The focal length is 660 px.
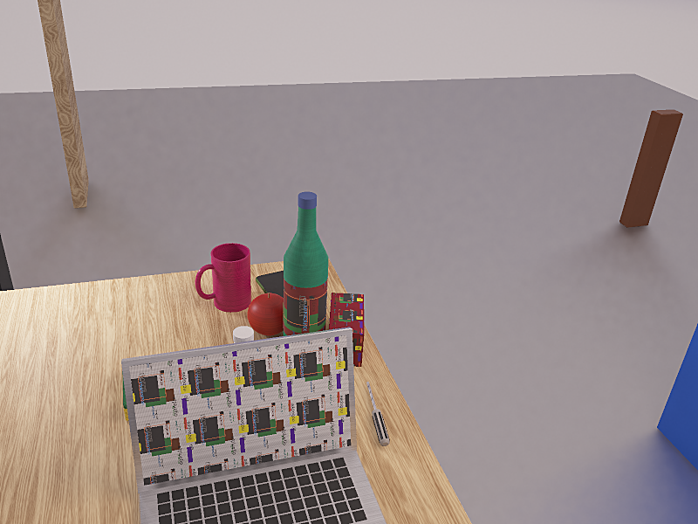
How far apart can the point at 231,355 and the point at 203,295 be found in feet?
1.311

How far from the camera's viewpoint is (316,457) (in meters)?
0.964

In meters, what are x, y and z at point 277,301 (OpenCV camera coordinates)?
(-0.129, 0.072, 1.202)

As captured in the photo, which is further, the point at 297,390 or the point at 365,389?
the point at 365,389

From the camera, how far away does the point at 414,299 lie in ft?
9.306

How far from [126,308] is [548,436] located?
1.487 m

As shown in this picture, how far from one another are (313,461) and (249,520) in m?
0.131

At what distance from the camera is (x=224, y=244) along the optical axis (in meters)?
1.287

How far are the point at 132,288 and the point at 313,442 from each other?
0.584m

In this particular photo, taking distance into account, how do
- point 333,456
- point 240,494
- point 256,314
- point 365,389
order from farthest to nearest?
1. point 256,314
2. point 365,389
3. point 333,456
4. point 240,494

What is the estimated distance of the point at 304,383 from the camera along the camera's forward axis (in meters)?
0.932

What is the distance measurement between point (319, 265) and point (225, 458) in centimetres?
34.0

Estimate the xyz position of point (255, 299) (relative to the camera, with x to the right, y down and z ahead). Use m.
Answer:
(-0.172, 0.069, 1.209)

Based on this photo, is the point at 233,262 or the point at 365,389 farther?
the point at 233,262

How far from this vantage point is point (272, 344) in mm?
906

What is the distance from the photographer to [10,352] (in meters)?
1.149

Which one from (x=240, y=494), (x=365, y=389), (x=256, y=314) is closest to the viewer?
(x=240, y=494)

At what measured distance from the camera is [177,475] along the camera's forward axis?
90.6 cm

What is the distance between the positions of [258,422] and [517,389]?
5.364 ft

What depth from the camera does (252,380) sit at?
908 millimetres

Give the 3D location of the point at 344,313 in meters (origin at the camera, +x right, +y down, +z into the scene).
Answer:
(-0.009, 0.091, 1.177)

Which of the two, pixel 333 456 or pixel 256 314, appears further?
pixel 256 314

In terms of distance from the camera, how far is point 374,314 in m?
2.720
